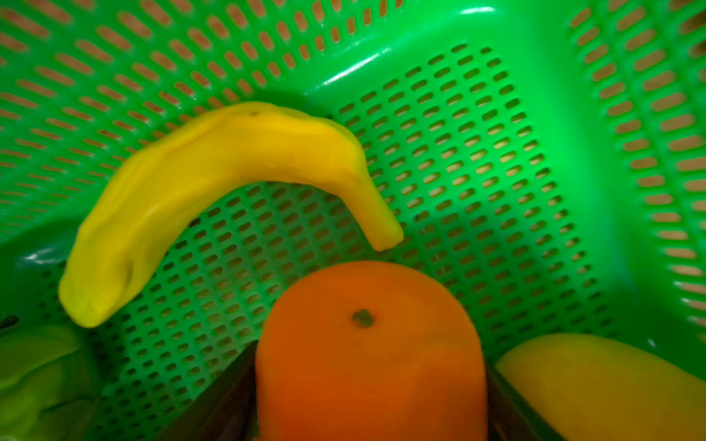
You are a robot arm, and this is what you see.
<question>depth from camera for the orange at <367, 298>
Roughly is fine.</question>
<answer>Somewhere near 8 centimetres.</answer>
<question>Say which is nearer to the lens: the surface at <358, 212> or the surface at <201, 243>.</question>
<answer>The surface at <358, 212> is nearer the lens.</answer>
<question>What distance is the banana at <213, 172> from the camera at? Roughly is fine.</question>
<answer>Roughly 9 centimetres from the viewpoint.</answer>
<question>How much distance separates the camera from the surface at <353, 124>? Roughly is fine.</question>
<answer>The camera is 11 centimetres from the surface at <353, 124>.</answer>
